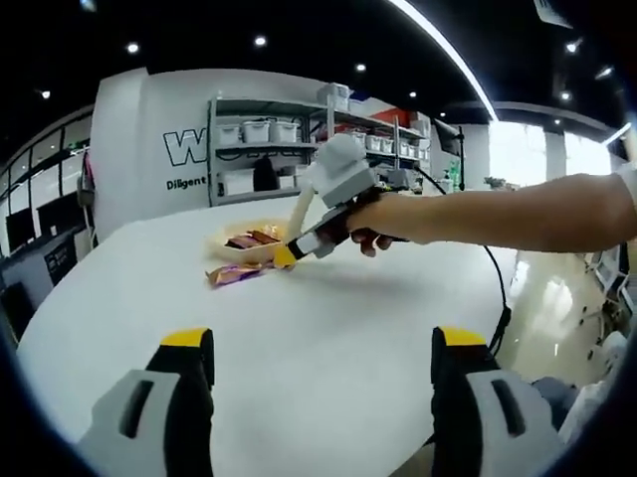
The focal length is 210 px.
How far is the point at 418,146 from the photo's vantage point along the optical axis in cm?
398.1

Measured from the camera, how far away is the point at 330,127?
8.333 ft

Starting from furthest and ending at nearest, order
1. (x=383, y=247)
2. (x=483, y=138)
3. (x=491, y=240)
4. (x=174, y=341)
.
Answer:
(x=483, y=138) > (x=383, y=247) > (x=491, y=240) > (x=174, y=341)

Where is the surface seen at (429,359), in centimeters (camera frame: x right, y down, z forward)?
(9.3, 10.5, 14.4)

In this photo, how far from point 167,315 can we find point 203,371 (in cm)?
18.7

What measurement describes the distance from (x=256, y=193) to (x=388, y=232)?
2218 mm

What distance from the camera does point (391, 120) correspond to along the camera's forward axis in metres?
3.86

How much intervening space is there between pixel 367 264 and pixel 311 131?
3.23m

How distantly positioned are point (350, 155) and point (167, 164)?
2.74 meters

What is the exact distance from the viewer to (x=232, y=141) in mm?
1957

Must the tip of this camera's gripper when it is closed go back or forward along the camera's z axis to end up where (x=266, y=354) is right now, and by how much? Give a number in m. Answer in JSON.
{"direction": "forward", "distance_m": 0.037}

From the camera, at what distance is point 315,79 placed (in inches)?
111.69

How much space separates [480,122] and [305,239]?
5776 millimetres

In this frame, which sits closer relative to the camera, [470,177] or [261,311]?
[261,311]

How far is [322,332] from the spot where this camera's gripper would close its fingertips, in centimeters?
7.8

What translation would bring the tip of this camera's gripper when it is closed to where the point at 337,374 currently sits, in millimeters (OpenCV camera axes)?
(15, 57, 18)

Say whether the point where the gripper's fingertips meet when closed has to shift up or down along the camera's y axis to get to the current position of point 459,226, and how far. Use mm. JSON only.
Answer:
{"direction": "up", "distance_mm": 64}

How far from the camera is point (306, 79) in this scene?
275.1 centimetres

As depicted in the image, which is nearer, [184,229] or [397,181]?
[184,229]

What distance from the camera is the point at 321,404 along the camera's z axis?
0.11 metres

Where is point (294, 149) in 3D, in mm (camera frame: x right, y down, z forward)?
(-398, -1257, 2753)

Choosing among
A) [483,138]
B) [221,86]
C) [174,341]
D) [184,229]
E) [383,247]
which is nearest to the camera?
[174,341]

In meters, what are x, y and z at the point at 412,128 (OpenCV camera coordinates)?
(2.069, -2.536, 4.037)

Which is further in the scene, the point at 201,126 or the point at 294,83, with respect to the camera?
the point at 294,83

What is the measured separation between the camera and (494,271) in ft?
0.90

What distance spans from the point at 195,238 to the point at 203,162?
231.8 centimetres

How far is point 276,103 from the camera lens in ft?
7.13
